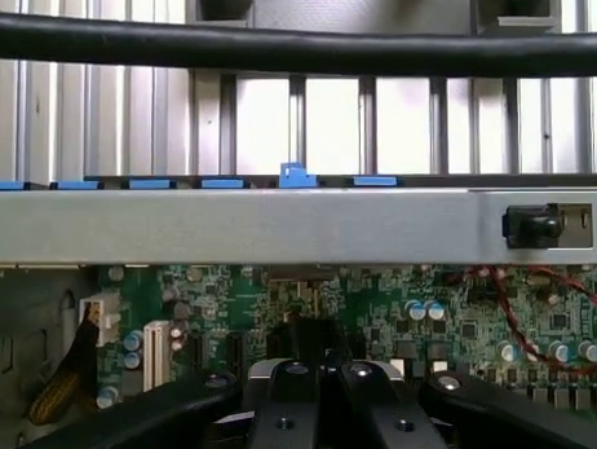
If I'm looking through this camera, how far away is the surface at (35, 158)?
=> Somewhere near 27.8 centimetres.
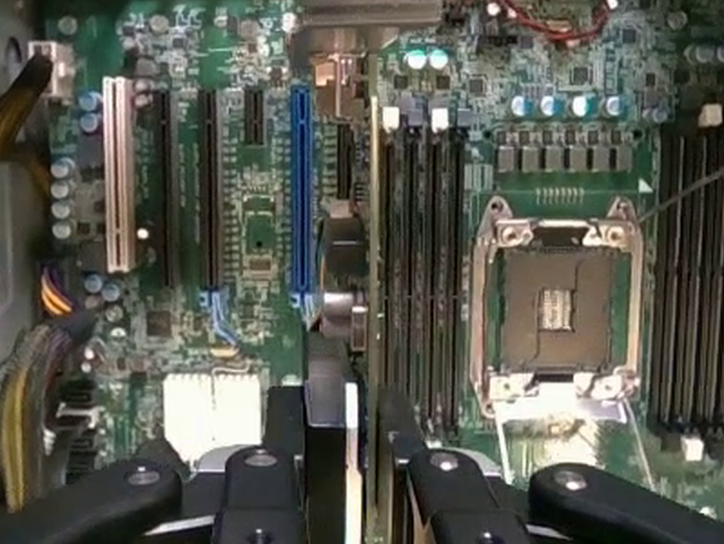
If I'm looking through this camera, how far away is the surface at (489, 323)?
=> Somewhere near 33.5 centimetres.
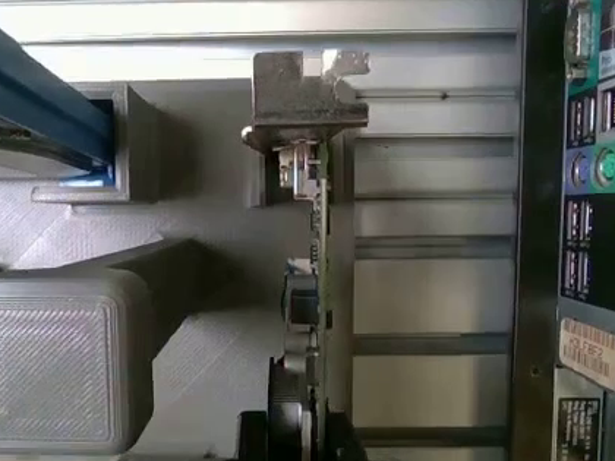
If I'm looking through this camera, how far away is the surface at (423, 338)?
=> Somewhere near 23.8 centimetres.
